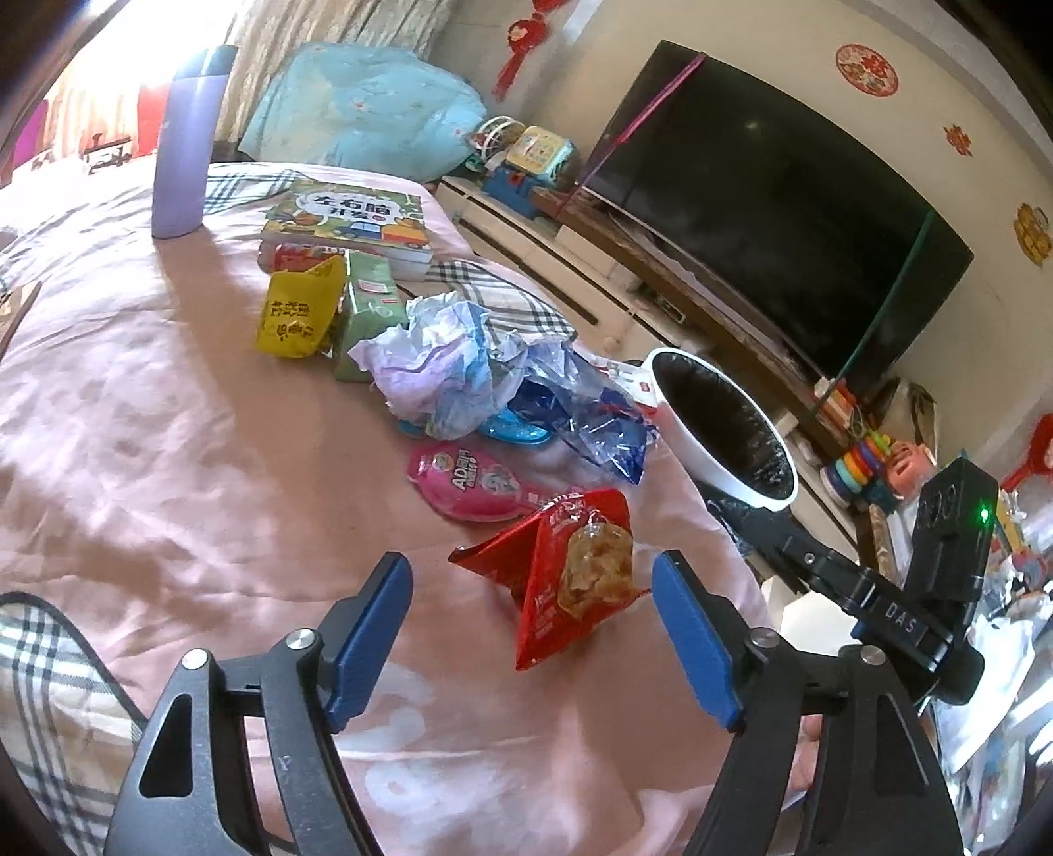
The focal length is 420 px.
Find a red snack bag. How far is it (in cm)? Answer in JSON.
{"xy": [566, 567], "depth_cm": 15.4}
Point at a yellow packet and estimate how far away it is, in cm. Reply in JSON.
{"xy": [300, 316], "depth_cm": 21.2}
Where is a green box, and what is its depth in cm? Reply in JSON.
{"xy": [369, 303], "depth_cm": 22.2}
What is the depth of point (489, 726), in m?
0.149
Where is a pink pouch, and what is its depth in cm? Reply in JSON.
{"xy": [468, 487], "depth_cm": 21.2}
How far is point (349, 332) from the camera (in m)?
0.216
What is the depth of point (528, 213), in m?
1.332
